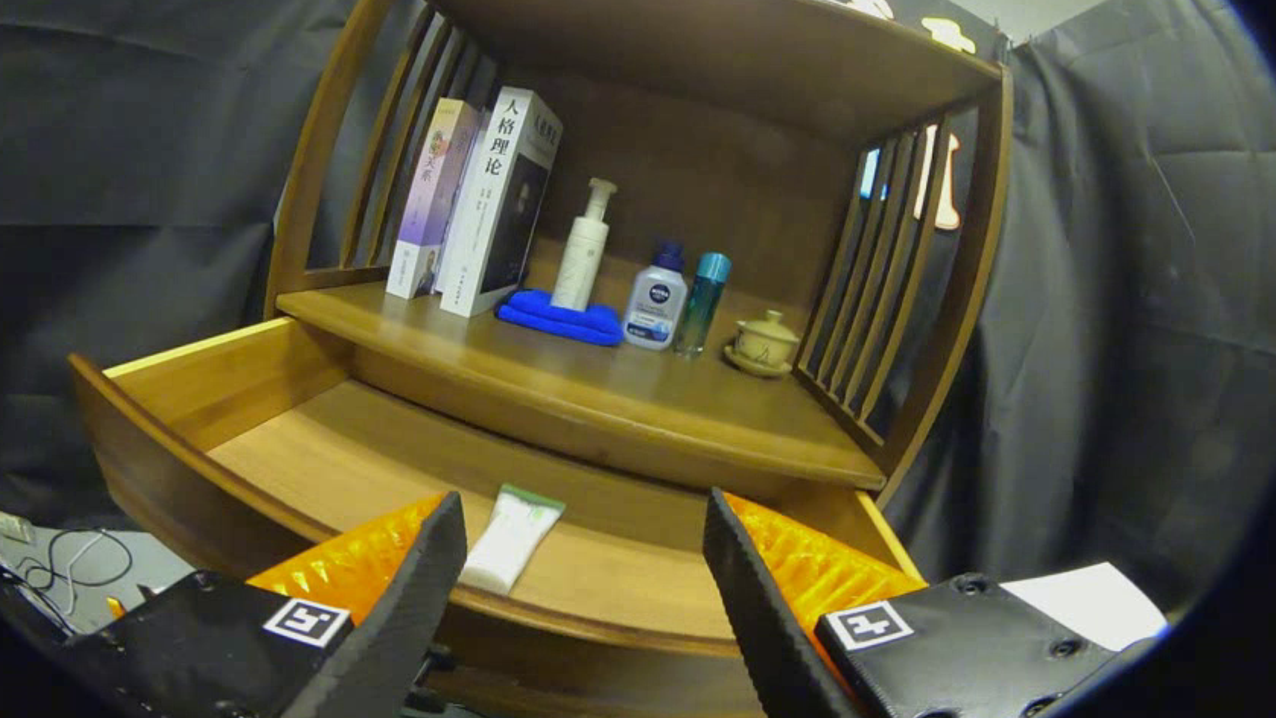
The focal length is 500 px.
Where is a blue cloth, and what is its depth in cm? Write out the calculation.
Location: (530, 309)
Edges: (504, 302), (619, 329)
Apparent span = √((619 − 504)² + (329 − 302)²) = 118 px
Physical span ≈ 12.7 cm
Depth = focal length × physical span ÷ apparent span = 500 × 12.7 ÷ 118 = 53.8 cm
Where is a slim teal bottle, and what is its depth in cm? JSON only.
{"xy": [712, 271], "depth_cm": 55.4}
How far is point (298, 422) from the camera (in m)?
0.376
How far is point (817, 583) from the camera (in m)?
0.086
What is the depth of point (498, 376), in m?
0.352
